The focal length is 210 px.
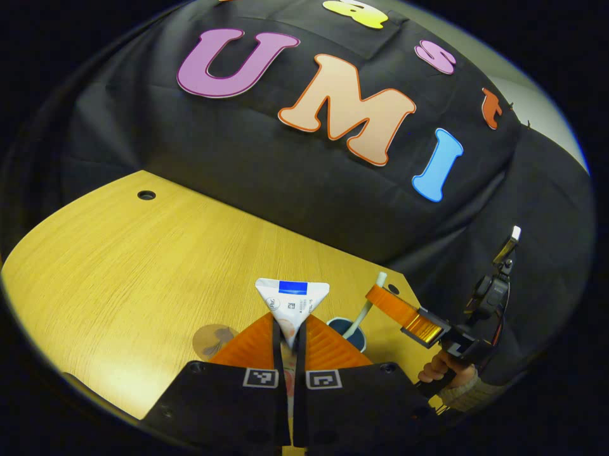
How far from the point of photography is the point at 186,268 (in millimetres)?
324

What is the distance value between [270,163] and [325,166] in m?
0.153

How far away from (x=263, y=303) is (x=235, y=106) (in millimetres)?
543

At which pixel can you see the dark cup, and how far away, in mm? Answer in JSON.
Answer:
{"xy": [349, 330], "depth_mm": 241}

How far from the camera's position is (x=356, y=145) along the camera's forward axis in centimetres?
51.7

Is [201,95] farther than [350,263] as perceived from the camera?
No

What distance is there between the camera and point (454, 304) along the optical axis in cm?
59.3

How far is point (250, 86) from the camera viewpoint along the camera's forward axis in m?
0.393

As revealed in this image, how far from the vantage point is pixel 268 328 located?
0.363 feet

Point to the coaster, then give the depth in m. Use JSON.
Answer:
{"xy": [212, 339], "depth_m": 0.232}

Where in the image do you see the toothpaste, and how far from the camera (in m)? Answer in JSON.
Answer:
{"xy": [292, 303], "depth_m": 0.126}

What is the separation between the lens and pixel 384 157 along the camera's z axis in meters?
0.536

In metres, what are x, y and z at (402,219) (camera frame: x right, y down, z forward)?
(0.336, -0.035, 0.639)

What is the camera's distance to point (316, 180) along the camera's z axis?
0.565 meters

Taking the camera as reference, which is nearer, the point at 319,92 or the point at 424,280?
the point at 319,92

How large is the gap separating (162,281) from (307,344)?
0.299 m

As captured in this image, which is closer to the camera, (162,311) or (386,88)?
(162,311)

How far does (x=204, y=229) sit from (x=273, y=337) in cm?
41.9

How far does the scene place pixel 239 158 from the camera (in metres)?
0.513

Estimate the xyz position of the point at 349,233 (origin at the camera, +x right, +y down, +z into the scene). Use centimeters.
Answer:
(14.9, 2.0, 66.4)

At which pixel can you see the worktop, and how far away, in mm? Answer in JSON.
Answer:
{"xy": [129, 266], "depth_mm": 249}
